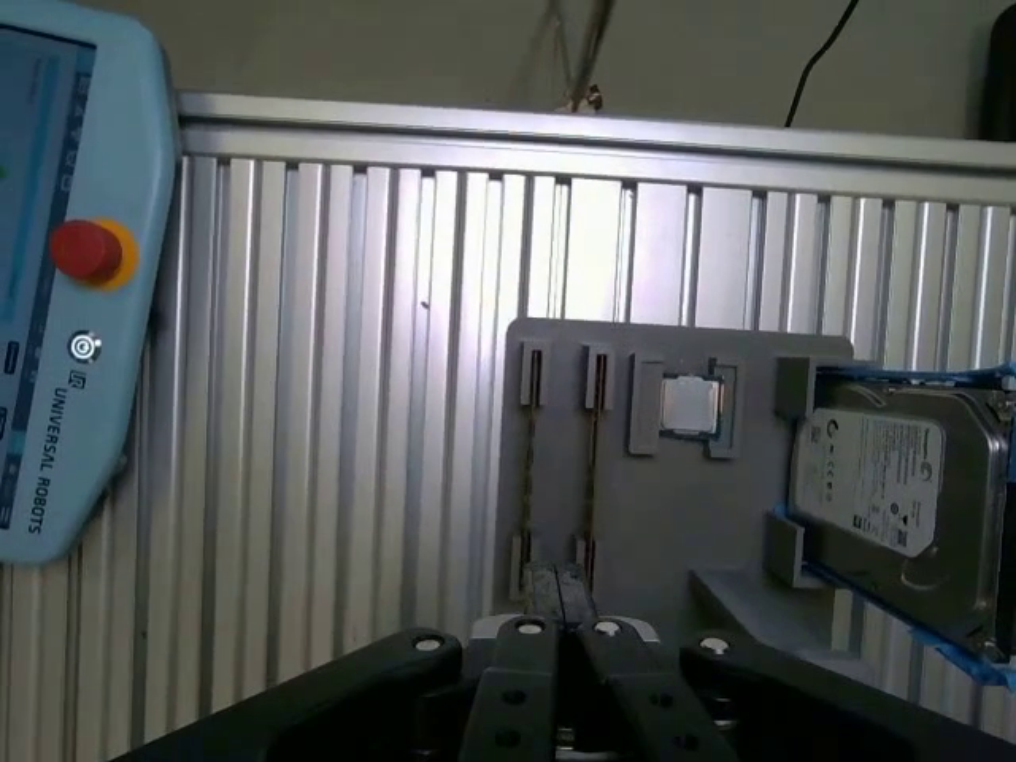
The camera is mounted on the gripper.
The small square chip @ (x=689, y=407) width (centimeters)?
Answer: approximately 3.3 centimeters
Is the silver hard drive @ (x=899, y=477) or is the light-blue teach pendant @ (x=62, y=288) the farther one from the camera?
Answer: the light-blue teach pendant
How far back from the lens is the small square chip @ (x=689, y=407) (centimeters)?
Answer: approximately 35.9 centimeters
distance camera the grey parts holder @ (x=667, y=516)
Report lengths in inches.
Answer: approximately 14.5 inches
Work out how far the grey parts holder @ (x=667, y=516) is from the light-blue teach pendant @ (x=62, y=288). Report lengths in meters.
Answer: approximately 0.354 meters
